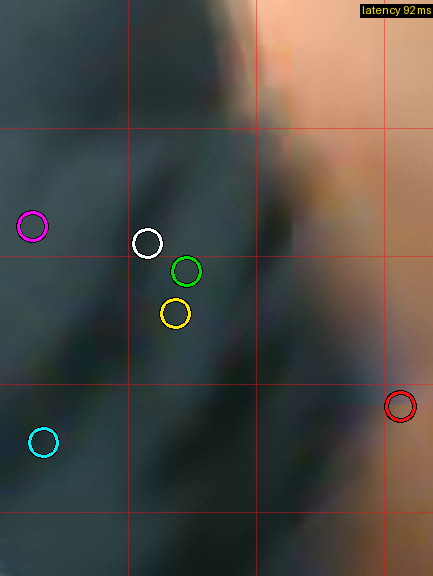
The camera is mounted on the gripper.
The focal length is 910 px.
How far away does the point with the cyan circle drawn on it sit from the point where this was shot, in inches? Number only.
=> 9.2
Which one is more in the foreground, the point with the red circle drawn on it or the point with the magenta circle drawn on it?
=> point with the magenta circle drawn on it
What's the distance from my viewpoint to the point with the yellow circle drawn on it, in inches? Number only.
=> 10.3
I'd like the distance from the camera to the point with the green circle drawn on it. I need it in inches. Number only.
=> 10.6
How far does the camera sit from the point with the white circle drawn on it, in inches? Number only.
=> 10.2
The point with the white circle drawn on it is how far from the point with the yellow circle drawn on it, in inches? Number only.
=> 0.8
